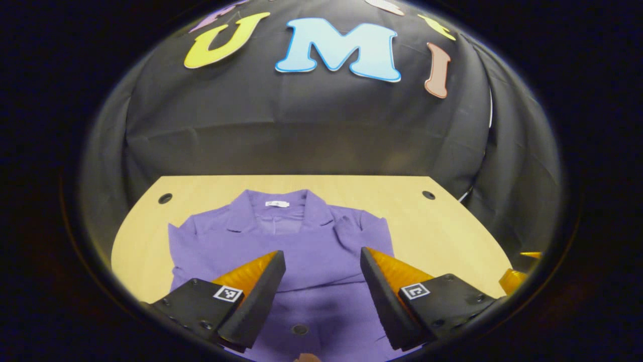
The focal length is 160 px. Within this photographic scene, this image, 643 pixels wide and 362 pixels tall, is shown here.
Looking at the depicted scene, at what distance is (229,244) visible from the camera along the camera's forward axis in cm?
24.7

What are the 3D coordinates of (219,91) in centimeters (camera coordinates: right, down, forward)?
(-33.3, -34.6, 36.2)

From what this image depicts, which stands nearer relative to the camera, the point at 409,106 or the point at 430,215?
the point at 430,215

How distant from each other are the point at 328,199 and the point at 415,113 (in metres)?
0.473

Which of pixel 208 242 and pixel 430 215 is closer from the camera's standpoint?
pixel 208 242

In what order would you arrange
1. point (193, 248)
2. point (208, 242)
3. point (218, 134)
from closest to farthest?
point (193, 248) → point (208, 242) → point (218, 134)

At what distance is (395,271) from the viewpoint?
0.093 meters

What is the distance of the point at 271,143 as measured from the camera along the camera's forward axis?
471mm

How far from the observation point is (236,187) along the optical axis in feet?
1.435

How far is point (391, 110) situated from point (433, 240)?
467mm

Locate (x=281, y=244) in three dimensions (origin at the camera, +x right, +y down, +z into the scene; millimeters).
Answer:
(-72, 124, 266)

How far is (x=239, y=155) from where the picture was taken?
476mm

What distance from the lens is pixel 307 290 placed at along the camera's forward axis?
0.619 feet

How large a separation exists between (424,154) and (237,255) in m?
0.728

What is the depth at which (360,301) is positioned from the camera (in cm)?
17.5

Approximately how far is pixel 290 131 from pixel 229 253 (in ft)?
1.318

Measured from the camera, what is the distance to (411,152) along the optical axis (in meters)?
0.552

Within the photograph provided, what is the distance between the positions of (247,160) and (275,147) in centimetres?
10.6

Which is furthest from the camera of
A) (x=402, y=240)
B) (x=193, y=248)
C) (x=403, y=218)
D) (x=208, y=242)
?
(x=403, y=218)

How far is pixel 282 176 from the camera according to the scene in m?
0.519

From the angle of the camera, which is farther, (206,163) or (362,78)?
(206,163)

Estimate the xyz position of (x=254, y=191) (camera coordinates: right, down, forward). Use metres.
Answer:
(-0.172, 0.021, 0.393)

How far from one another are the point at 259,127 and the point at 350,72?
34.3 cm
